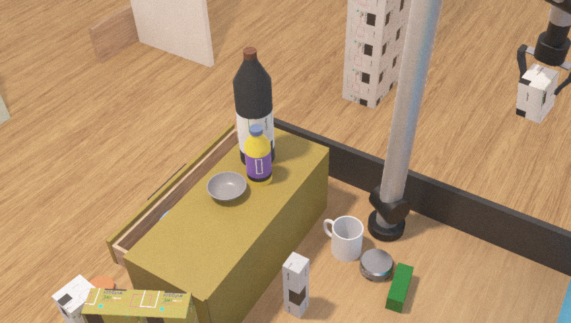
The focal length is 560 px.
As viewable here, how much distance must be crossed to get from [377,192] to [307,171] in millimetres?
202

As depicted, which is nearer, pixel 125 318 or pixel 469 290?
pixel 125 318

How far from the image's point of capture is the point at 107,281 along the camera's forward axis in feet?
4.22

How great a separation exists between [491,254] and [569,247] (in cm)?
18.7

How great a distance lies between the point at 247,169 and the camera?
1318 millimetres

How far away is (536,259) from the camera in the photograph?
1416 millimetres

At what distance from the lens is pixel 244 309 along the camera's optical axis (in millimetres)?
1299

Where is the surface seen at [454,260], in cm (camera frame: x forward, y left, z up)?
(143.4, -43.7, -25.5)

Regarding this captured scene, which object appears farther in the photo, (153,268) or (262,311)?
(262,311)

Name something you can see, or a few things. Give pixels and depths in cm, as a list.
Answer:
- box (536,93): 141.0 cm
- mug (346,231): 147.0 cm
- bottle (258,157): 127.1 cm

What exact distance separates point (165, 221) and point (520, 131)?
6.779 feet

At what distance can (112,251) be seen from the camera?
1.27 metres

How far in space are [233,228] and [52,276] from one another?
1241 mm

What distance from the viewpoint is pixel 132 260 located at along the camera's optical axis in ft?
3.88

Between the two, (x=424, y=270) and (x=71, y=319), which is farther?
(x=424, y=270)

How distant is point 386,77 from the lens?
2871 mm

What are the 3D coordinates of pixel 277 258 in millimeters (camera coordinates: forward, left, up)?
(1370, 21, -238)

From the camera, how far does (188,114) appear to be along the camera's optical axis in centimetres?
288.9
